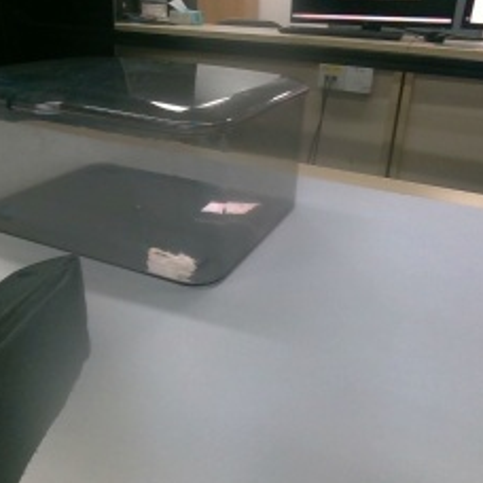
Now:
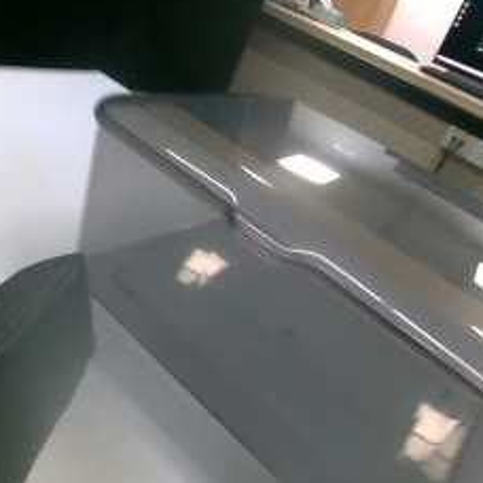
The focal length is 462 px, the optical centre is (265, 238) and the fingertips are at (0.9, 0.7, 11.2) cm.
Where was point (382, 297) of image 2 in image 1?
[105, 107]
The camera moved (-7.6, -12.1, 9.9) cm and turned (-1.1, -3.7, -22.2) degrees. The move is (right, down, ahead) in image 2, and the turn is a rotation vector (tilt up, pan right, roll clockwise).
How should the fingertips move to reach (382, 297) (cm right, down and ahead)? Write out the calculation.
Same point in image 1: (105, 107)
Lens distortion: small
Without the rotation = (105, 107) rotated by (1.1, 3.7, 22.2) degrees = (198, 55)
Parallax in y = 55 - 297 = -242 px
Pixels from centre = 55 - 238 = -183 px
Depth = (focal length · move down - pixels from centre · move ahead) / parallax = (462 · (-12.1) - (-183) · 9.9) / (-242) = (-5590.2 - (-1811.7)) / (-242) = -3778.5 / (-242) = 15.6 cm
Right of the camera = (x - centre x) · depth / focal length = (382 - 265) · 15.6 / 462 = 4.0 cm
Down from the camera = (y - centre y) · depth / focal length = (297 - 238) · 15.6 / 462 = 2.0 cm
Offset = (right, down, depth) - fingertips = (4.0, 2.0, 15.6) - (0.9, 0.7, 11.2) = (3.1, 1.3, 4.4) cm
Between the fingers? no
